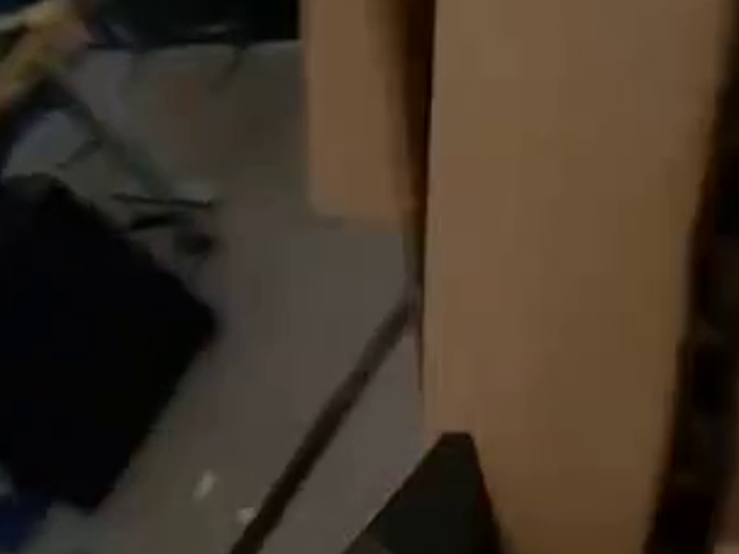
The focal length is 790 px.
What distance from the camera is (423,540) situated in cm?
7.0

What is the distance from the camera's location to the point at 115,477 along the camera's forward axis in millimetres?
1867

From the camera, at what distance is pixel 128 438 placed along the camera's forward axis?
6.198 ft

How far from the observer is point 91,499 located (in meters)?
1.840

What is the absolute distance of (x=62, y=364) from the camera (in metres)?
1.786

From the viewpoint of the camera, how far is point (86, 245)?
1813 mm
